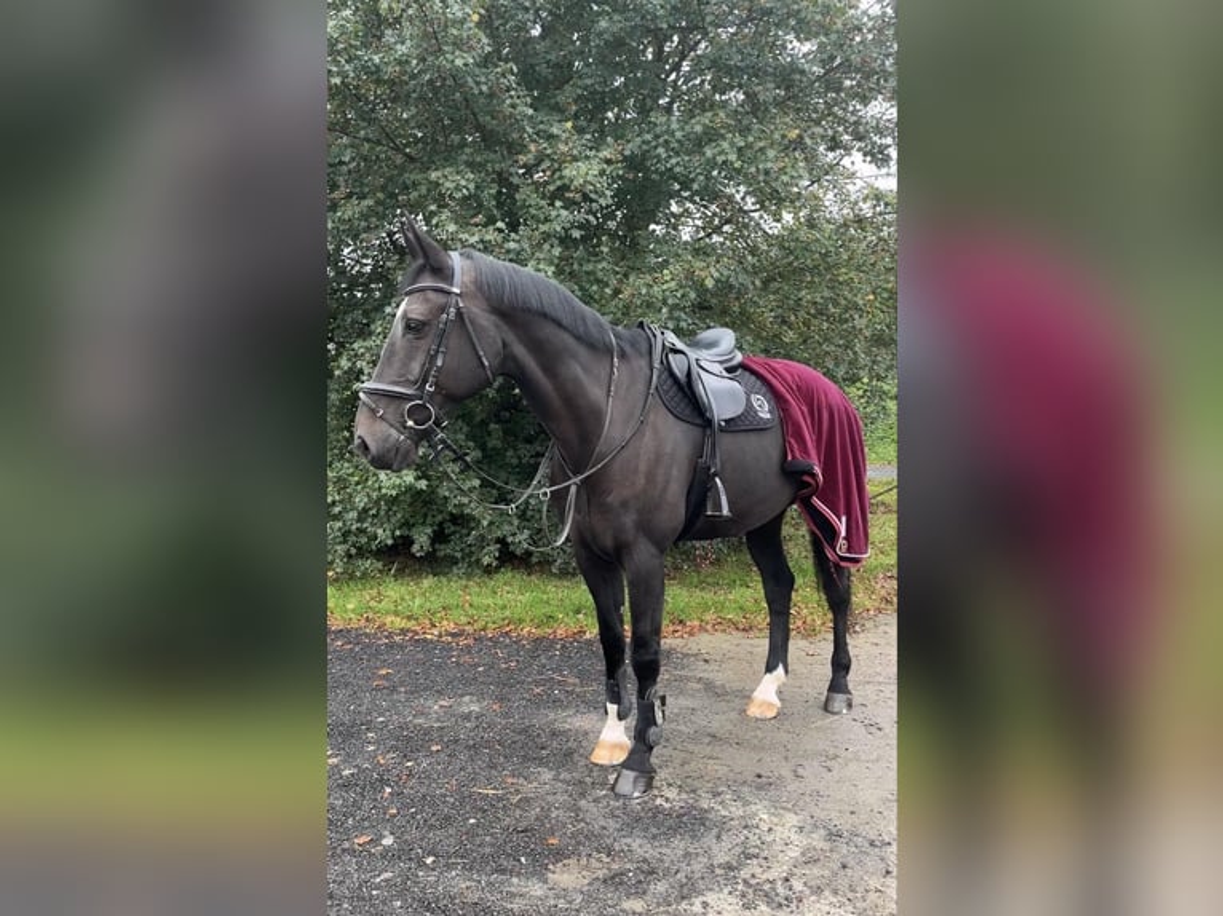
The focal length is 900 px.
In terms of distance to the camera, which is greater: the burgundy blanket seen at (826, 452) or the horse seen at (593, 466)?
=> burgundy blanket
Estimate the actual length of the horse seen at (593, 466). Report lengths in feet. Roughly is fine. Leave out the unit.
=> 7
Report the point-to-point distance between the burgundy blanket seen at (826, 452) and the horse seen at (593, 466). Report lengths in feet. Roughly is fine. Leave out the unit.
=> 4
